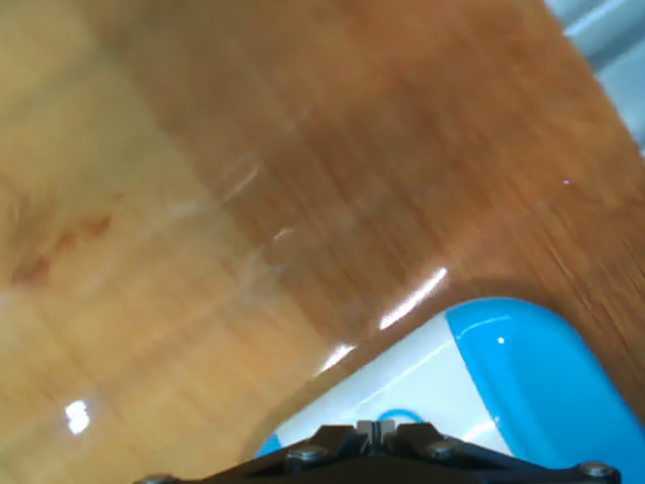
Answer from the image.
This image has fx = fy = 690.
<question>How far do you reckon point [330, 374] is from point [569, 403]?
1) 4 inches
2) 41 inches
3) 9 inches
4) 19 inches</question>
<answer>1</answer>
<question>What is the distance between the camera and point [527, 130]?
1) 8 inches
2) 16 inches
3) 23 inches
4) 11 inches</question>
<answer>4</answer>
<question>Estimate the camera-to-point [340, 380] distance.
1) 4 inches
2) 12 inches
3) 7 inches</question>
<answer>2</answer>
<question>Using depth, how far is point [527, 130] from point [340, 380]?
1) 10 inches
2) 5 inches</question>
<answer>2</answer>
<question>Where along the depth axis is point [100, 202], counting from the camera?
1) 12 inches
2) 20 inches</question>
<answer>1</answer>
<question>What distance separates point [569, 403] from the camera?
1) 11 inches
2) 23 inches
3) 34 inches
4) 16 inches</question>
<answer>1</answer>
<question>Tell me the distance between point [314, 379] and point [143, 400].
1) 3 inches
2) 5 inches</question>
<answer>1</answer>
